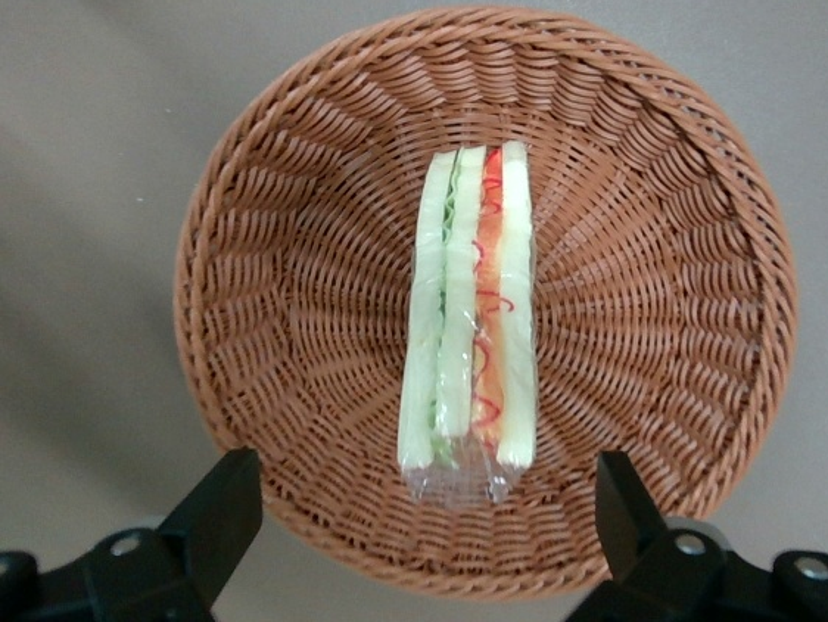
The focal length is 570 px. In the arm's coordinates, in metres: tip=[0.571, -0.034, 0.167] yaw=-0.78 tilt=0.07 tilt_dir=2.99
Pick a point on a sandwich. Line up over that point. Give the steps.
Sandwich: at (467, 313)
Spot straight below the gripper: (448, 392)
Offset right in the picture ≈ 0.006 m
Offset up in the picture ≈ 0.024 m
Picture right, in the arm's axes = (cos(yaw), sin(yaw)) = (cos(-0.78), sin(-0.78)) = (0.711, -0.703)
Picture up, in the arm's axes = (-sin(yaw), cos(yaw)) = (0.703, 0.711)
Move = offset right × picture right + offset up × picture up = 0.006 × (0.711, -0.703) + 0.024 × (0.703, 0.711) = (0.021, 0.013) m
Target = tip + move = (0.571, -0.034) + (0.021, 0.013) = (0.592, -0.021) m
Distance to move = √(0.021² + 0.013²) = 0.025 m
Lined up to begin with (within 0.02 m)? 0.025 ≥ 0.02, so no
